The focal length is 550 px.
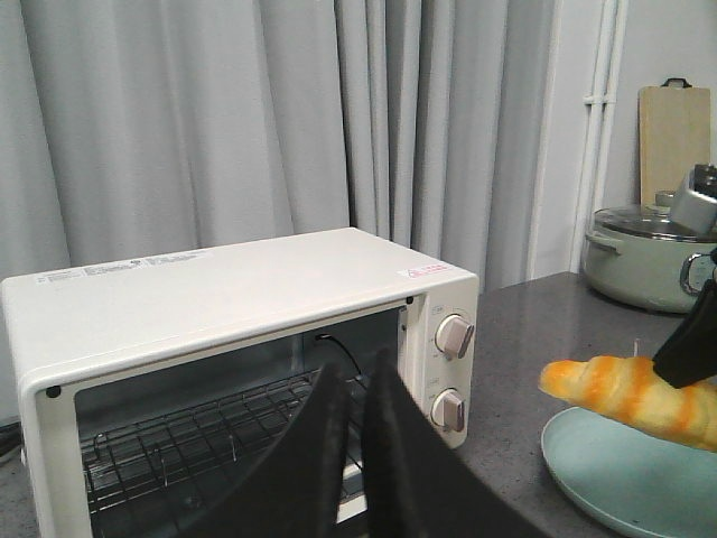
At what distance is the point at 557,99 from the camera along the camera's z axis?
1026mm

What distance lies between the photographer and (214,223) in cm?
70.9

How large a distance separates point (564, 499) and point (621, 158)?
0.826m

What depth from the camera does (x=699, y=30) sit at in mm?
1135

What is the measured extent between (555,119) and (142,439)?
2.862ft

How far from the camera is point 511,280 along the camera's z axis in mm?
1100

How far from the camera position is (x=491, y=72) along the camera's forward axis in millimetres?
916

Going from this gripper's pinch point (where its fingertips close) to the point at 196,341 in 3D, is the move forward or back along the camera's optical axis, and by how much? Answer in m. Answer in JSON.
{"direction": "forward", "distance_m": 0.237}

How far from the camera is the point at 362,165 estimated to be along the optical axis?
0.823m

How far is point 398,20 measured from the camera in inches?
31.96

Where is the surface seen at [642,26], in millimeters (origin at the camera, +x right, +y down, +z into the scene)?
(538, -418, 1059)

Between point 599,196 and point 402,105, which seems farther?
point 599,196

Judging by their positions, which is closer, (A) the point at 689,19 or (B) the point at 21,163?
(B) the point at 21,163

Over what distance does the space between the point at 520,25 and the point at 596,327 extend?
52.1 cm

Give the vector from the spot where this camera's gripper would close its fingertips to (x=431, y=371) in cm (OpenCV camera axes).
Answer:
(6.3, 7.4, 35.8)

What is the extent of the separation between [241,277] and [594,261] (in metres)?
0.749

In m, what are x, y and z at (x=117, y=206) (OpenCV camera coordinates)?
(-0.275, -0.045, 0.630)

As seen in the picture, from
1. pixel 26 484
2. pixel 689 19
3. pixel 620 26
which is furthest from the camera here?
pixel 689 19

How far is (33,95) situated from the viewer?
0.561 m

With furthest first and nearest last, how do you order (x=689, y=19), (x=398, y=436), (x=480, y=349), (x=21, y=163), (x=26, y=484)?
(x=689, y=19)
(x=480, y=349)
(x=21, y=163)
(x=26, y=484)
(x=398, y=436)

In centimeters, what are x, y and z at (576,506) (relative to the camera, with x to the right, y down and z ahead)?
(19.3, 23.0, 49.5)

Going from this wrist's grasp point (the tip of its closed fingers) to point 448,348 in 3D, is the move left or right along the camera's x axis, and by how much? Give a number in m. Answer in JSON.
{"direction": "right", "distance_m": 0.077}

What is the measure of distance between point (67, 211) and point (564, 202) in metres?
0.880

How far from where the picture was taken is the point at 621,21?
40.15 inches

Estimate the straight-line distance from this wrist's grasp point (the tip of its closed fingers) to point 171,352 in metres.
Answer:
0.257

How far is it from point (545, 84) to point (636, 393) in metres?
0.754

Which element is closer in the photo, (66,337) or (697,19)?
(66,337)
